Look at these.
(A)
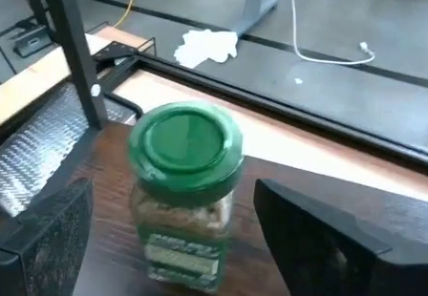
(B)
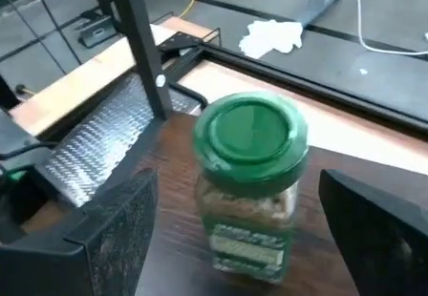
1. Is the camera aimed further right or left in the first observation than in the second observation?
right
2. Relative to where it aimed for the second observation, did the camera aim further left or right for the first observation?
right
